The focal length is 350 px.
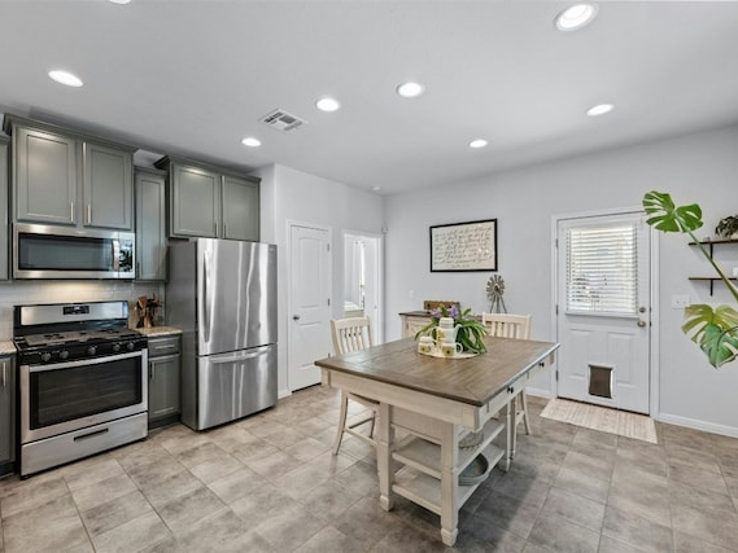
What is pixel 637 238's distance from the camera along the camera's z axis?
3.44 meters

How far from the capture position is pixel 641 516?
80.2 inches

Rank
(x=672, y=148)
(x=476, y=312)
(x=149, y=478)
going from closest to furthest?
(x=149, y=478) → (x=672, y=148) → (x=476, y=312)

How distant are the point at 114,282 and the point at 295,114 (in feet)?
7.74

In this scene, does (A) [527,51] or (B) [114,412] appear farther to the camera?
(B) [114,412]

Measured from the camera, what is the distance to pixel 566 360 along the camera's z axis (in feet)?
12.6

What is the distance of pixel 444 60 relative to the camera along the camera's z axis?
2.10 meters

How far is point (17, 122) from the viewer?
2610 mm

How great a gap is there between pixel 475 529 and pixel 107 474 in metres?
2.50

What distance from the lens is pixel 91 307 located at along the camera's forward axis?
316 cm

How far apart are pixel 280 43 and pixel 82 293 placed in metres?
2.83

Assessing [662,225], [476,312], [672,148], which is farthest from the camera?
[476,312]

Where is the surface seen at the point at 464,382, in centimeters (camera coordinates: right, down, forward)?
(48, 53, 177)

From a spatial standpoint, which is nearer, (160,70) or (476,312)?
(160,70)

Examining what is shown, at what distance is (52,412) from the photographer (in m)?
2.57

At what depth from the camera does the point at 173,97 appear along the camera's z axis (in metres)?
2.54

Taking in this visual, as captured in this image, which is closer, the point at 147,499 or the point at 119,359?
the point at 147,499

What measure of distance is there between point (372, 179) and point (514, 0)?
10.0ft

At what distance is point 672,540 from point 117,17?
392 centimetres

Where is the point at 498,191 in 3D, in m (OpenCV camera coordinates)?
(1.60, -1.06, 4.36)

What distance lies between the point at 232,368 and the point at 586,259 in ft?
12.4

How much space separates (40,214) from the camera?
108 inches

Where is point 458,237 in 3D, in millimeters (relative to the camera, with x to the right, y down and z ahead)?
(1191, -517, 4696)
